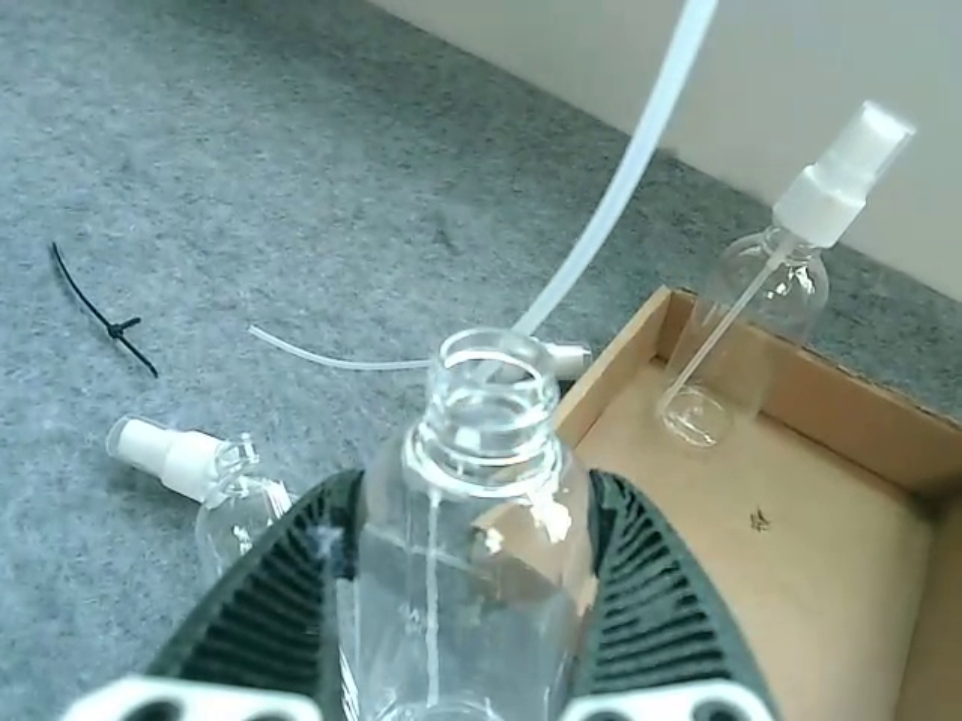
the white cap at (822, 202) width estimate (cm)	1.7
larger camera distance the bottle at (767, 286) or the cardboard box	cardboard box
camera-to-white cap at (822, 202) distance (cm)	21.4
